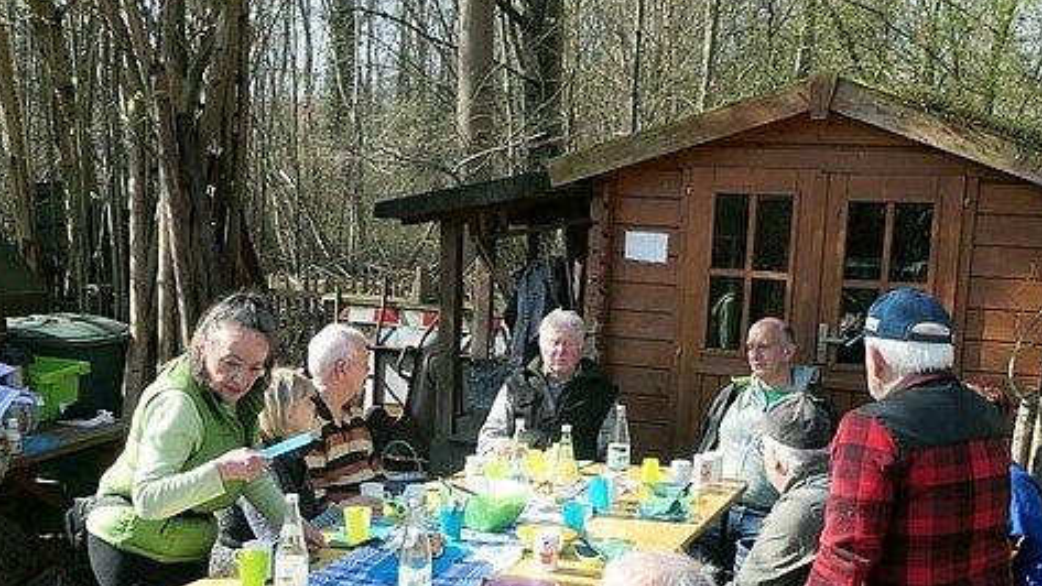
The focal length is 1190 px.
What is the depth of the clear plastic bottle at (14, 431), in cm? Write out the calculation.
Edges: (15, 407), (14, 454)
True size ≈ 21.5 cm
Size in the image = √((15 − 14)² + (454 − 407)²) = 47 px
Distance from the camera = focal length × true size ÷ size in the image = 1190 × 21.5 ÷ 47 = 544.4 cm
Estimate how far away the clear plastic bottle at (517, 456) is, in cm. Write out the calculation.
Edges: (519, 419), (518, 483)
True size ≈ 26.5 cm
Size in the image = √((519 − 518)² + (483 − 419)²) = 64 px
Distance from the camera = focal length × true size ÷ size in the image = 1190 × 26.5 ÷ 64 = 492.7 cm
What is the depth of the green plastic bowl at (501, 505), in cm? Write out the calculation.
Edges: (465, 501), (528, 500)
True size ≈ 22.9 cm
Size in the image = √((528 − 465)² + (501 − 500)²) = 63 px
Distance from the camera = focal length × true size ÷ size in the image = 1190 × 22.9 ÷ 63 = 432.6 cm
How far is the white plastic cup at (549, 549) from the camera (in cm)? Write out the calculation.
Edges: (548, 527), (546, 572)
True size ≈ 14.5 cm
Size in the image = √((548 − 546)² + (572 − 527)²) = 45 px
Distance from the camera = focal length × true size ÷ size in the image = 1190 × 14.5 ÷ 45 = 383.4 cm
